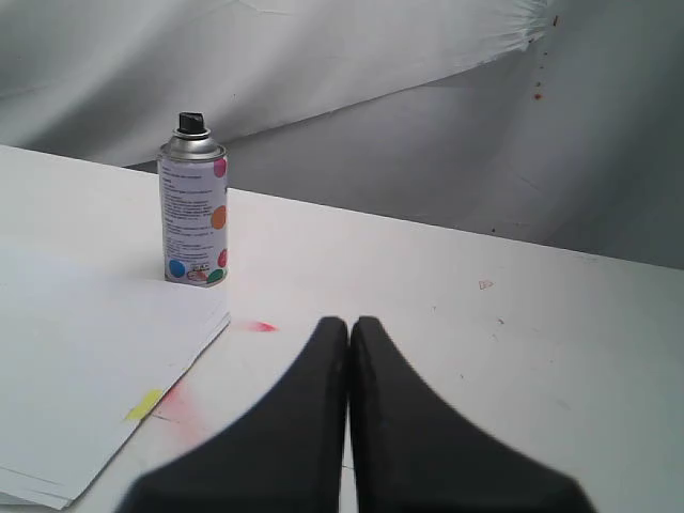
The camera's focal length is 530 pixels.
**Question:** What's the as-the-crow-flies distance from the paper located at x=87, y=364 to the spot at x=453, y=293?
1: 837 millimetres
2: 538 millimetres
3: 346 millimetres
**Answer:** 3

**Question:** Which one is deeper in the image, the spot at x=24, y=460 or the paper located at x=87, y=364?
1: the paper located at x=87, y=364
2: the spot at x=24, y=460
**Answer:** 1

**Question:** What depth would a depth sensor at the camera report for the spot at x=327, y=235?
1: 90 millimetres
2: 335 millimetres
3: 646 millimetres
4: 173 millimetres
**Answer:** 3

